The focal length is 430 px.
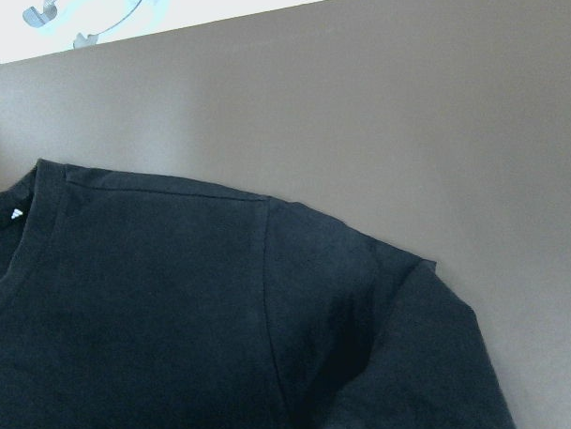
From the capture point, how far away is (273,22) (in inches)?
13.61

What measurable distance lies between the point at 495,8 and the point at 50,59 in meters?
0.352

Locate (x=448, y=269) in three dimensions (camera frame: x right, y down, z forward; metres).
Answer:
(0.096, 0.033, 0.255)

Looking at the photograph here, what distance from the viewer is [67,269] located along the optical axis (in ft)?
0.844

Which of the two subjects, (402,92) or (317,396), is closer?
(317,396)

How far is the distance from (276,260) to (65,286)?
0.406 ft

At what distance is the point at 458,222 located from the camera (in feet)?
0.880

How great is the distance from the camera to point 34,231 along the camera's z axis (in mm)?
265

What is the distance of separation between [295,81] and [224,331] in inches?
7.33

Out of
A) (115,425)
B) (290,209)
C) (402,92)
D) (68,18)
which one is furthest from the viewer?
(68,18)

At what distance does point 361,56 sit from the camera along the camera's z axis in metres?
0.329

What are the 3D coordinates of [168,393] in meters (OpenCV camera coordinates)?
(-0.062, 0.094, 0.228)

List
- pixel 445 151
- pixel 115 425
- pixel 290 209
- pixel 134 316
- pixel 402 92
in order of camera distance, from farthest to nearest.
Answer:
pixel 402 92 → pixel 445 151 → pixel 290 209 → pixel 134 316 → pixel 115 425

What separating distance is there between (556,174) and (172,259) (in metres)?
0.251

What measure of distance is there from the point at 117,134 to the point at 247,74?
103 millimetres

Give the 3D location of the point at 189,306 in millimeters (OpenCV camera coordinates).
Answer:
(-54, 52, 247)

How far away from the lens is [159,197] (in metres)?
0.275

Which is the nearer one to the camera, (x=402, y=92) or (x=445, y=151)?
(x=445, y=151)

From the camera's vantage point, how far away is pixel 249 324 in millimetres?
242

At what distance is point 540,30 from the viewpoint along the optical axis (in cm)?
33.9

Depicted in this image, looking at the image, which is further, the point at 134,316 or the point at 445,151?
the point at 445,151

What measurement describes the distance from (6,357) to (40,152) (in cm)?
13.5

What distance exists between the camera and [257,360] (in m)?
0.234
